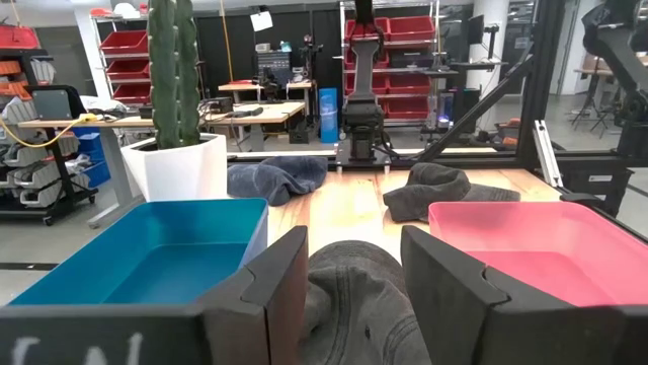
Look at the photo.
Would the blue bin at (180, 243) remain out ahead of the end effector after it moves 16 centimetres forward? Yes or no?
yes
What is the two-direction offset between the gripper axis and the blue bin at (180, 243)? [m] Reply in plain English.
The sideways and vertical offset from the gripper's axis to the blue bin at (180, 243) is 0.226 metres to the left and 0.188 metres down.
